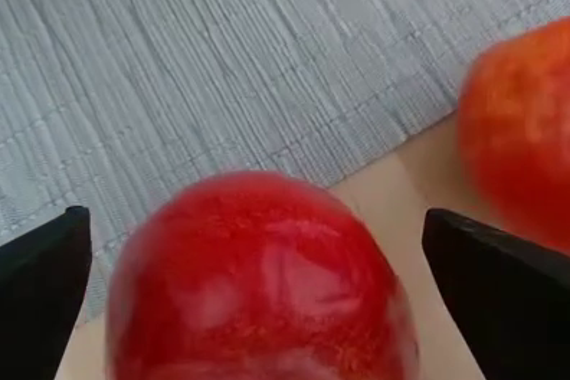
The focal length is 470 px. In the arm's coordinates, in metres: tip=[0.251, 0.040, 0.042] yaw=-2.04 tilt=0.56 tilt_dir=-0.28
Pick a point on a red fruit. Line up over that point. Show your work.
Red fruit: at (254, 287)
Where the gripper would land: (266, 224)
Error right in the image ≈ -0.002 m
Error up in the image ≈ -0.011 m
Image right, in the arm's axes = (cos(yaw), sin(yaw)) = (cos(-2.04), sin(-2.04)) = (-0.452, -0.892)
Image up, in the arm's axes = (-sin(yaw), cos(yaw)) = (0.892, -0.452)
Move = error right × image right + error up × image up = -0.002 × (-0.452, -0.892) + (-0.011) × (0.892, -0.452) = (-0.009, 0.007) m
Target = tip + move = (0.251, 0.040) + (-0.009, 0.007) = (0.242, 0.047) m
Distance to move = √((-0.009)² + 0.007²) = 0.011 m
Lined up before the move (within 0.02 m)? 0.011 < 0.02, so yes
